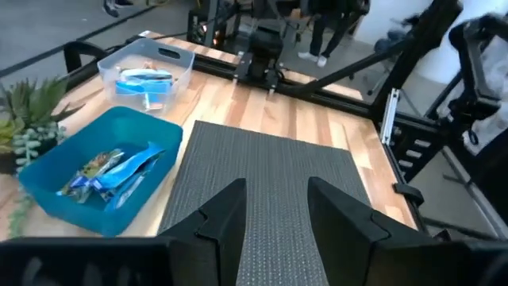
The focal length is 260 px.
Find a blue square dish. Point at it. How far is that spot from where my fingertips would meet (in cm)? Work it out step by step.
Where the fingertips would meet: pixel (279, 190), depth ≈ 11.0 cm
Blue square dish: pixel (124, 127), depth ≈ 44.5 cm
Ahead = object depth - fingertip depth = 44.5 - 11.0 = 33.5 cm
Right of the fingertips ≈ -23.9 cm
Down from the fingertips ≈ -5.1 cm
Distance = √(ahead² + right² + down²) = √(33.5² + (-23.9)² + (-5.1)²) = 41.5 cm
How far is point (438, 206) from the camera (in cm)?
188.6
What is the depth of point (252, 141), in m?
0.548
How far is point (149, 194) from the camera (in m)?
0.375
